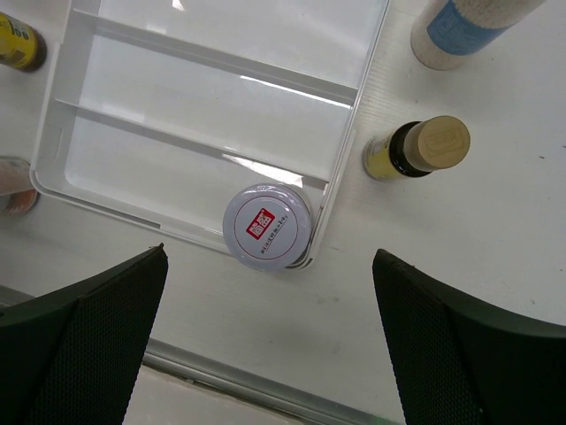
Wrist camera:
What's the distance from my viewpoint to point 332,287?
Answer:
Approx. 0.348 metres
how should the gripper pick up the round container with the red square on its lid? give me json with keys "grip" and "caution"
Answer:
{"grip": "close the jaws around its sides", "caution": "lift it straight up so it doesn't catch on the tray wall"}
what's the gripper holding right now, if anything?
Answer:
nothing, it's empty
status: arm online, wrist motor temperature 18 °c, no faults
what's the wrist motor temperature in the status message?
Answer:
the wrist motor is at 18 °c.
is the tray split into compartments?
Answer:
yes, it is
